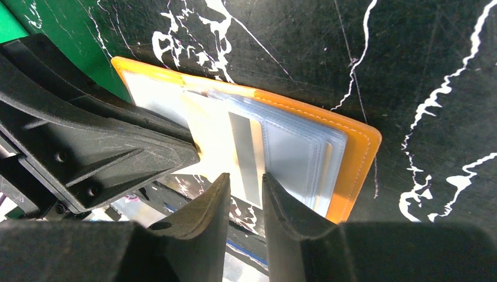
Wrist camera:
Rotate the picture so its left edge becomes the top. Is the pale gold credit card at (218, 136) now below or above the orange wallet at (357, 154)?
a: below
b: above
b: above
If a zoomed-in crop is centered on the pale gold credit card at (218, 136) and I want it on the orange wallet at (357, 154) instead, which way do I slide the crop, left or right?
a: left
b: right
b: right
